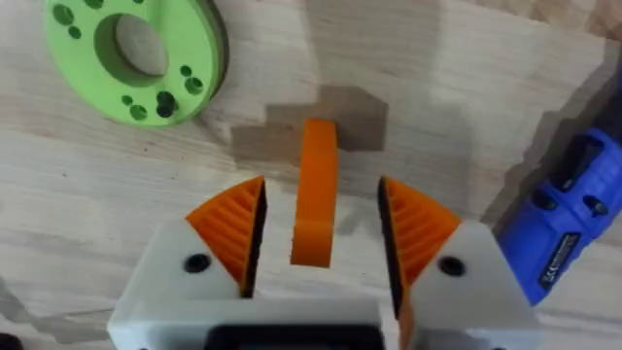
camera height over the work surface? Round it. Approx. 21 centimeters.
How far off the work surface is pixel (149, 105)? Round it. Approx. 2 centimeters.
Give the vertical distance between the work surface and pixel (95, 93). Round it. Approx. 2 centimeters.
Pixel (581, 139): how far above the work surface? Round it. Approx. 2 centimeters.
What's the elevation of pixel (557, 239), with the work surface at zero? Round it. Approx. 4 centimeters.
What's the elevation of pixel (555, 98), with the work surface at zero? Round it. Approx. 0 centimeters.
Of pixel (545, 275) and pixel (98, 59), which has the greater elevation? Pixel (545, 275).
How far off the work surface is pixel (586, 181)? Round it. Approx. 3 centimeters.
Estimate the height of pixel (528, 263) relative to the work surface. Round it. Approx. 4 centimeters.
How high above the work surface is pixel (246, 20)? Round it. Approx. 0 centimeters.
